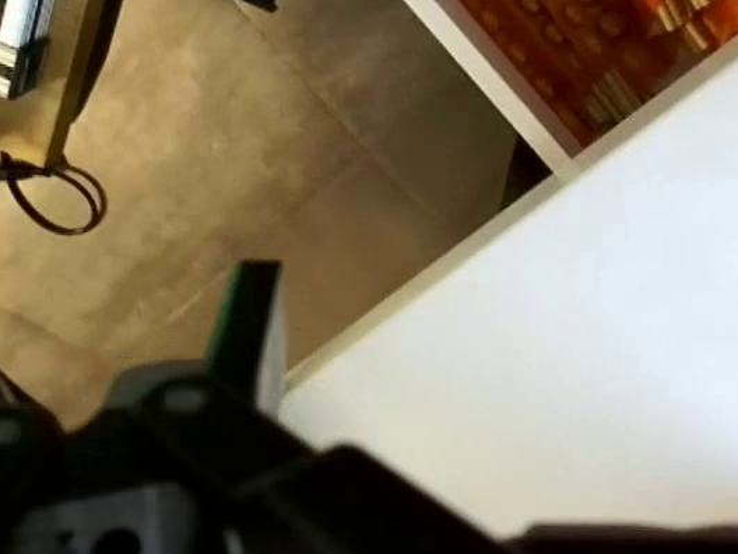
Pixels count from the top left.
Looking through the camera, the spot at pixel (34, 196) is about 1662 mm away.
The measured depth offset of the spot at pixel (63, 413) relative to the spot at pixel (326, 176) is 300 mm.
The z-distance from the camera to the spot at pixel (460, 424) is 596 mm.
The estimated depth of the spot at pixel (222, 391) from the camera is 118 mm.
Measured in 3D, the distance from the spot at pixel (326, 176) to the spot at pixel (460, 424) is 979 mm.
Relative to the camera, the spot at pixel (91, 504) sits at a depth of 112 mm.
